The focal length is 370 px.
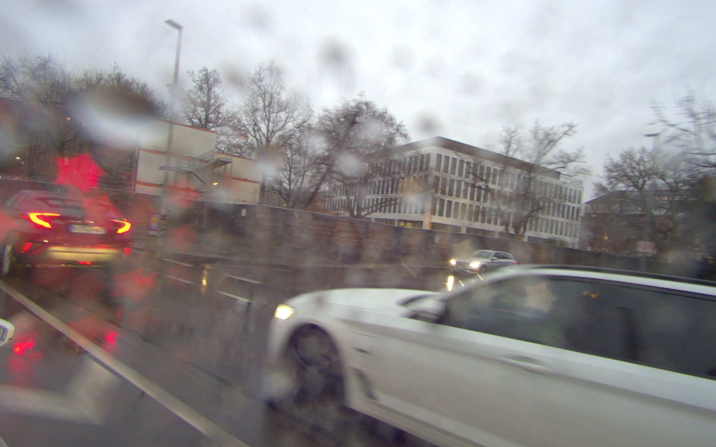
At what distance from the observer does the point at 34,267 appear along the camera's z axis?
6.03 m

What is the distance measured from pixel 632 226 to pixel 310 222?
59.8 metres

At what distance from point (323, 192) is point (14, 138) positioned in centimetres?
1483

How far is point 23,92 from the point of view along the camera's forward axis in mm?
35853

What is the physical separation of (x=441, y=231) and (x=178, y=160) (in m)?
24.1

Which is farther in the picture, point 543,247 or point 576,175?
point 543,247

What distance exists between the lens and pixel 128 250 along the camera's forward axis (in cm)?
690

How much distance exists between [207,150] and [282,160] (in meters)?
22.8

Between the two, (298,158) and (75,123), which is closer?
(298,158)

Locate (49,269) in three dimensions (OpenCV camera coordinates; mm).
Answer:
(-5056, 564, 6006)

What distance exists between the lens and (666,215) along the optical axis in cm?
5615

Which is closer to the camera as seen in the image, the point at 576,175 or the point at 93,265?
the point at 93,265

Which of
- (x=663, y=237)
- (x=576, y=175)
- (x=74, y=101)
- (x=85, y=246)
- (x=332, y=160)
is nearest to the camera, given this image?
(x=85, y=246)

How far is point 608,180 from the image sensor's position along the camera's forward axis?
56.4m

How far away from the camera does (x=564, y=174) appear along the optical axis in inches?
1195

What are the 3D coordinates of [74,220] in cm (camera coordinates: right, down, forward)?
(-479, -21, 619)

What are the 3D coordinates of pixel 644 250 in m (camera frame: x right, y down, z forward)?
(15.68, 0.91, 20.23)

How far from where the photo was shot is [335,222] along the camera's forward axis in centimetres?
2154

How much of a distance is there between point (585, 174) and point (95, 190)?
36098mm

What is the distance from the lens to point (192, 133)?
33.8 m

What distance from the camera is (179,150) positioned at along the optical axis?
33296 mm

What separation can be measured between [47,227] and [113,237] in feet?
3.02

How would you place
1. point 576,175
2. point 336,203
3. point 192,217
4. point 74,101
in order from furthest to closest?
1. point 74,101
2. point 576,175
3. point 192,217
4. point 336,203
